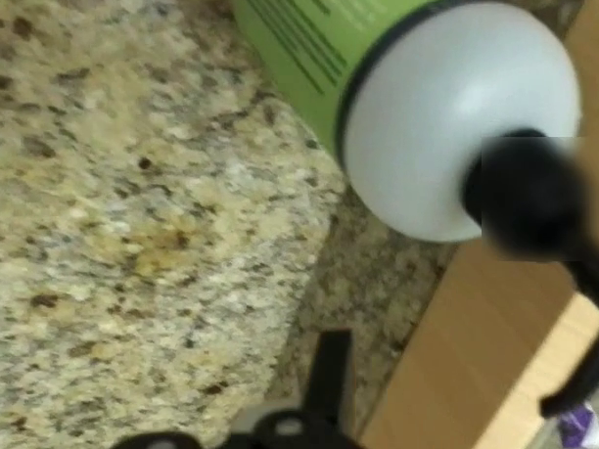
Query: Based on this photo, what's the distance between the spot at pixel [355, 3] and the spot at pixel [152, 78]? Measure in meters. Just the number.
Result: 0.108
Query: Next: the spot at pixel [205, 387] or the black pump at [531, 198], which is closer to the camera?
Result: black pump at [531, 198]
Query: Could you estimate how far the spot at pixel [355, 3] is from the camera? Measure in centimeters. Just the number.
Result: 18.7
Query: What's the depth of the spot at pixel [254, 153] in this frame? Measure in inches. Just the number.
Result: 12.2
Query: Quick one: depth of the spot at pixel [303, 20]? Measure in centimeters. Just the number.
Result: 20.2
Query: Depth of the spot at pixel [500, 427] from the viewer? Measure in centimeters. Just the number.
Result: 25.1
